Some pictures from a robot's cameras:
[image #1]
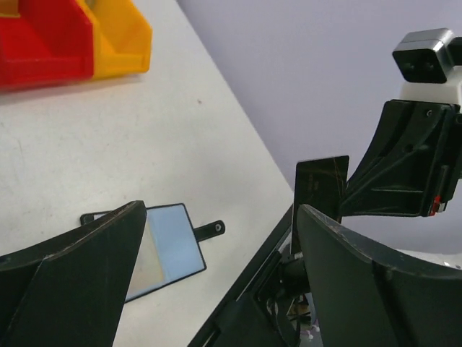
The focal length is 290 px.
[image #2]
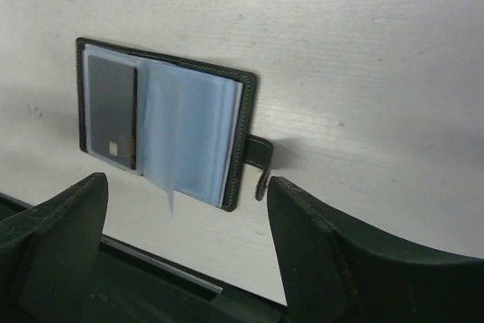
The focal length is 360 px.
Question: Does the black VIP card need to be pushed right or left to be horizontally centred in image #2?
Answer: right

